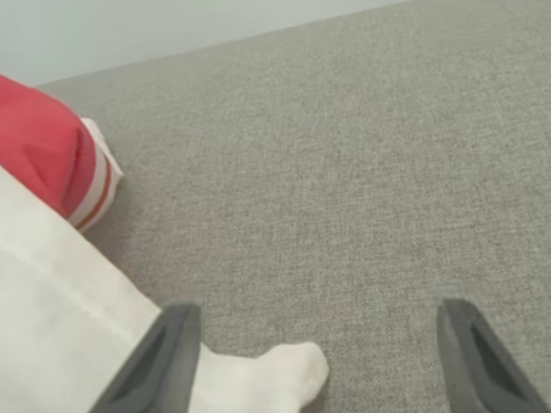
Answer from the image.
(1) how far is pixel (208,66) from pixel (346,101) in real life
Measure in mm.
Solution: Around 123mm
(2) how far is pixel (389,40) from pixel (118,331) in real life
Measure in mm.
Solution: Around 220mm
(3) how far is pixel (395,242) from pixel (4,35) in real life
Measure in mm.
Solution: Around 540mm
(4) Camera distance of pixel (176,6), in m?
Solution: Around 0.571m
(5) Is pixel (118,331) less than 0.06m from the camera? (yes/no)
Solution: No
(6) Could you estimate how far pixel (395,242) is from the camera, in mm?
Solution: Around 178mm
